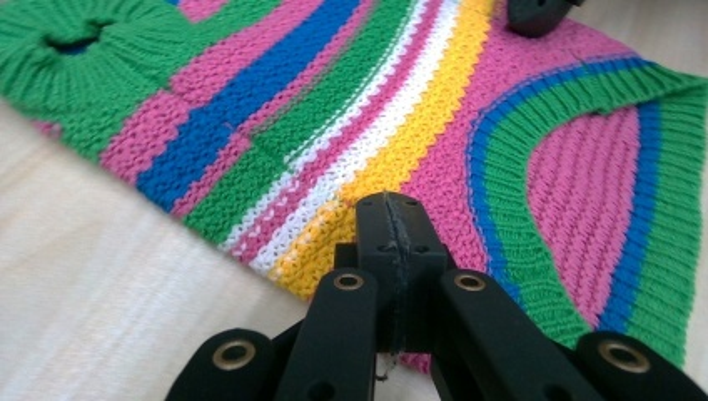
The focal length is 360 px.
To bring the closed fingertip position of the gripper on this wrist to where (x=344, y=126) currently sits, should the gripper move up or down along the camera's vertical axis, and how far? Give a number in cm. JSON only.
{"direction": "up", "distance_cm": 3.4}

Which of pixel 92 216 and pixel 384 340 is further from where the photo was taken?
pixel 92 216

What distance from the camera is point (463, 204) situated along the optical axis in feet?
0.350

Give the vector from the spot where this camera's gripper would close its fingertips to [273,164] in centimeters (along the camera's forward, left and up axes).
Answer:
(0.6, 3.6, 1.9)

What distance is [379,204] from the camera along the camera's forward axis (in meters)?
0.092

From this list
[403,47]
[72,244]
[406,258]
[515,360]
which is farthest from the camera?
[403,47]

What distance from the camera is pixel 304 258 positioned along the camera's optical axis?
0.359 ft

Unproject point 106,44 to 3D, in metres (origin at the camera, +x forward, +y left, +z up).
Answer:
(0.129, 0.089, 0.056)

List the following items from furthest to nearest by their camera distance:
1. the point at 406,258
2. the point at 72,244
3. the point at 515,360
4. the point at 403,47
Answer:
the point at 403,47 → the point at 72,244 → the point at 406,258 → the point at 515,360

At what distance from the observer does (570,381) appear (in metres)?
0.049

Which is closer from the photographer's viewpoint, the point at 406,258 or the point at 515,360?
the point at 515,360

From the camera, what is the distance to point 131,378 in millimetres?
95

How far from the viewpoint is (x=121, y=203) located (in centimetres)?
11.2

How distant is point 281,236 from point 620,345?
0.283 ft

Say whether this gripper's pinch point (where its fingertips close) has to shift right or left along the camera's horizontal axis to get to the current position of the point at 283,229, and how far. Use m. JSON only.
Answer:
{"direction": "left", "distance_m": 0.032}

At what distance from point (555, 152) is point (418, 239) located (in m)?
0.090

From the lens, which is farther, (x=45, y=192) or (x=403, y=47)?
(x=403, y=47)

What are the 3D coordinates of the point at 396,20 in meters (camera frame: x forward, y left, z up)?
(0.147, -0.017, 0.073)

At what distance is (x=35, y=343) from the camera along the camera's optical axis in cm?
9.5

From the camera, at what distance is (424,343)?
0.078 m

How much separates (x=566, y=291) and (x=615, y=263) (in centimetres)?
3.9

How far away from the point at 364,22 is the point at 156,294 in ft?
0.404

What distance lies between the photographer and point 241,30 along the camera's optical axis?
0.453 feet

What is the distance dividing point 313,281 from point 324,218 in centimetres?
1.9

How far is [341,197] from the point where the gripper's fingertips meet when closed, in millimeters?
16

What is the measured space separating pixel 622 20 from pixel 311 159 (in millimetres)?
177

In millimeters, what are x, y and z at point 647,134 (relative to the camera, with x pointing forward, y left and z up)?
(146, -119, 27)
